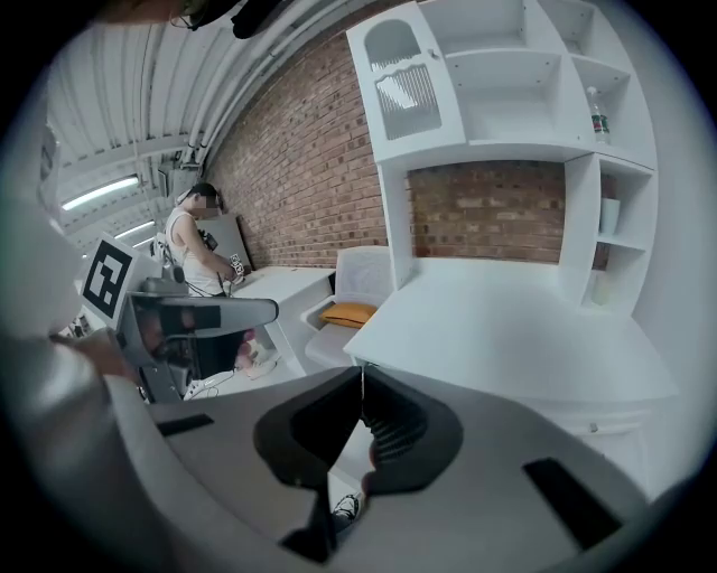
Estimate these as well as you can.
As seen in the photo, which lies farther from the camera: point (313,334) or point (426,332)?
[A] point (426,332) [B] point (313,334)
[B]
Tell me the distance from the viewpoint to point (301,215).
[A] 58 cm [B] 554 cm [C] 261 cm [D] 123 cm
[D]
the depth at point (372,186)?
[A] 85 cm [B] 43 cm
[A]
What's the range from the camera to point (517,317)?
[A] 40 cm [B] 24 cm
[A]
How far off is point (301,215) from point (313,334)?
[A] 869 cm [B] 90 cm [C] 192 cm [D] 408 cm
[B]
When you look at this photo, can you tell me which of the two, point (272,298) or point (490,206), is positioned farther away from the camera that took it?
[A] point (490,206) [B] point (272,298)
[B]
